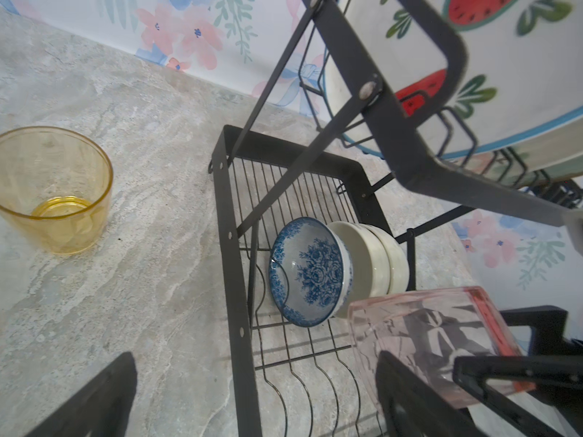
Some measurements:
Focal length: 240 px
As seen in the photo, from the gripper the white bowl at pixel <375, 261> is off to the right.
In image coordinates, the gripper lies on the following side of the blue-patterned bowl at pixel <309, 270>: left.
